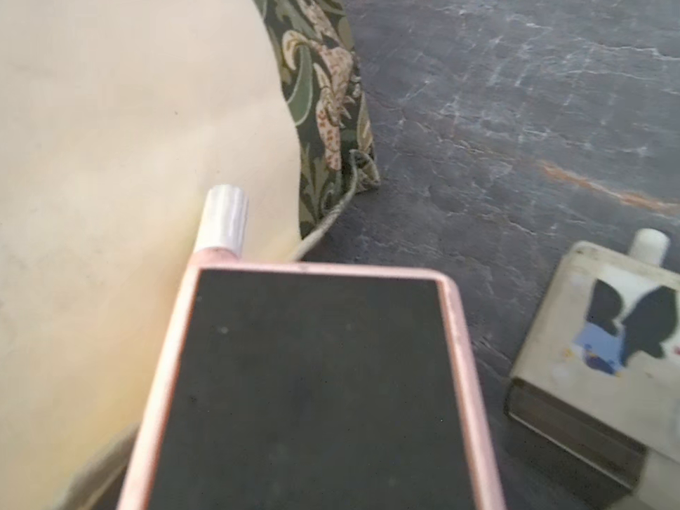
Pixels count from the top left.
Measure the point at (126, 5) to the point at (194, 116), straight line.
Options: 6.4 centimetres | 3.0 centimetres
3.0 centimetres

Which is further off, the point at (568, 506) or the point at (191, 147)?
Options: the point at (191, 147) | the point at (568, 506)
the point at (568, 506)

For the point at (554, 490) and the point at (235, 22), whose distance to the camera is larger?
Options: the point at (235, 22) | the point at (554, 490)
the point at (554, 490)

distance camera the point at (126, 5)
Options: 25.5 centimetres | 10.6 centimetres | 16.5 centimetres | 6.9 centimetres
10.6 centimetres

